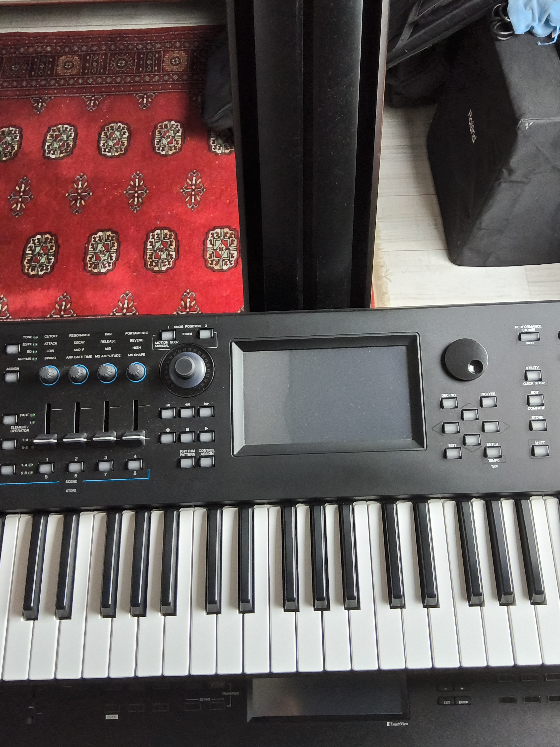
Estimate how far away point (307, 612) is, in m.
0.67
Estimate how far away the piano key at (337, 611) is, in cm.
67.8
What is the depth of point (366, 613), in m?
0.67
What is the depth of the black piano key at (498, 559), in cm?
67.0
